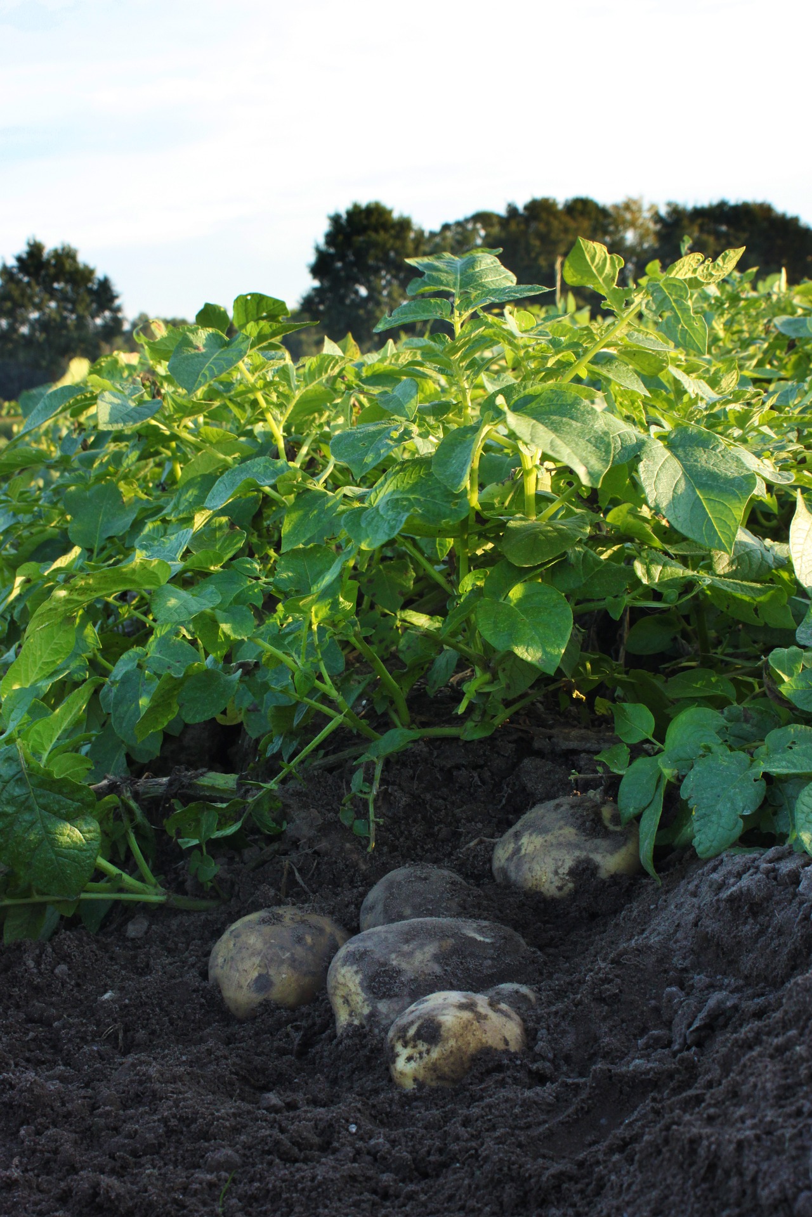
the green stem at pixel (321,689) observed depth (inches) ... 29.2
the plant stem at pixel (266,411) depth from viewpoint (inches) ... 31.8
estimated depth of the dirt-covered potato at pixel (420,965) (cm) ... 65.4
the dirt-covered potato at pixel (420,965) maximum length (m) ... 0.104
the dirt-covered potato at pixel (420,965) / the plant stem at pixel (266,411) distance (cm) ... 35.7
